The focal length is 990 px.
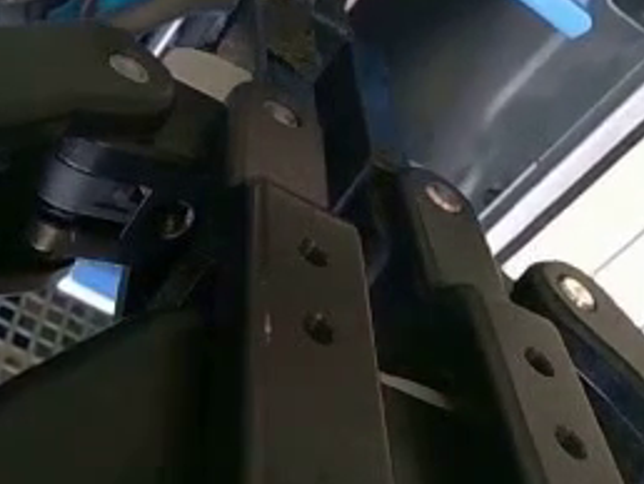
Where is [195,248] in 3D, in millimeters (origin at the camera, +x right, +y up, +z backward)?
(-13, 0, -105)

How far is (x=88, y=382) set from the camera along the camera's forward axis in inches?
3.05

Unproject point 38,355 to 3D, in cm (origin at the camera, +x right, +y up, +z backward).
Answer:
(-7.6, -3.0, -26.6)

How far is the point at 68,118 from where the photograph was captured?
9.9 cm

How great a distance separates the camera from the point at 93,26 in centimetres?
11.1

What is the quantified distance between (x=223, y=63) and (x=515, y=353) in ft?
0.180

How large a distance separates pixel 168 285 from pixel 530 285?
0.139 ft

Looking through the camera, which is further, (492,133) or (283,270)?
(492,133)

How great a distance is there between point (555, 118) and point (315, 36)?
6.4cm

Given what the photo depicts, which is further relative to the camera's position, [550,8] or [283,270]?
[550,8]

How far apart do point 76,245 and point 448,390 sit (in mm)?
42

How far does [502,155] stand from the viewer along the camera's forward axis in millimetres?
203

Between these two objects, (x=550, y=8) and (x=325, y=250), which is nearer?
(x=325, y=250)

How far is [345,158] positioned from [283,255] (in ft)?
0.155

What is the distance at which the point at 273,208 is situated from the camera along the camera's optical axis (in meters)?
0.097

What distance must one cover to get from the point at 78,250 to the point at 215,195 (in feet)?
0.053

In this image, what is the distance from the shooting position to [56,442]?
2.82 inches

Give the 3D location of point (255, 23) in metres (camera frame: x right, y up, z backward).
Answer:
(-0.010, 0.032, -0.139)

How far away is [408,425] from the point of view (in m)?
0.091

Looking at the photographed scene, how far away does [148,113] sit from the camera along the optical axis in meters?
0.108

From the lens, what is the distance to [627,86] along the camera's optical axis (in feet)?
0.562

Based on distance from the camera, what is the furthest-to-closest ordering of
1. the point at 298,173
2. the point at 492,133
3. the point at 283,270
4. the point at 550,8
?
the point at 492,133 → the point at 550,8 → the point at 298,173 → the point at 283,270

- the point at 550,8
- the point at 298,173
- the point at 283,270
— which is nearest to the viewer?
the point at 283,270
